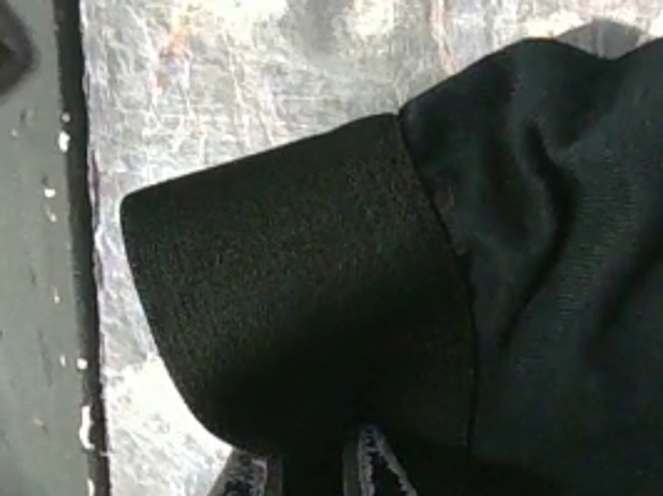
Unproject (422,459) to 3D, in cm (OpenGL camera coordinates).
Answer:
(1.3, -3.0, -13.4)

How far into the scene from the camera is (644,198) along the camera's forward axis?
111 millimetres

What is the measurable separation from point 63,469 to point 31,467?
0.056 ft

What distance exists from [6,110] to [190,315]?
4.53 inches

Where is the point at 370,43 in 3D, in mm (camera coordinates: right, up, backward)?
(6, 29, -143)

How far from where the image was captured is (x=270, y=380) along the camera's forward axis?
0.407 ft

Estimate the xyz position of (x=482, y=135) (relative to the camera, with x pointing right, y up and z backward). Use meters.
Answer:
(0.019, 0.014, -0.123)

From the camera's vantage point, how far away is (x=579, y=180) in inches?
4.60

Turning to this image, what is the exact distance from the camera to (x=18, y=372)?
0.811ft

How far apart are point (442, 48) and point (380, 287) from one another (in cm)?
3.5

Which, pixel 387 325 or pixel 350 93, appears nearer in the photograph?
pixel 387 325

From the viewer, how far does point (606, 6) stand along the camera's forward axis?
0.118 m

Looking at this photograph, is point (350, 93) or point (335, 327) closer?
point (335, 327)

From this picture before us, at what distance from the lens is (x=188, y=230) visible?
0.408 ft

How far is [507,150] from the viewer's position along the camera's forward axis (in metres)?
0.122

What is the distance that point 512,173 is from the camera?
0.398ft

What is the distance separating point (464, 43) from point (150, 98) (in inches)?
2.77

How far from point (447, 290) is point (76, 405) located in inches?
5.37

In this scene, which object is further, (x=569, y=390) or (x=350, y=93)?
(x=350, y=93)

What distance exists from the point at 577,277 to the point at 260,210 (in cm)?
4.0

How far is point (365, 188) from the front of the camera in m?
0.125
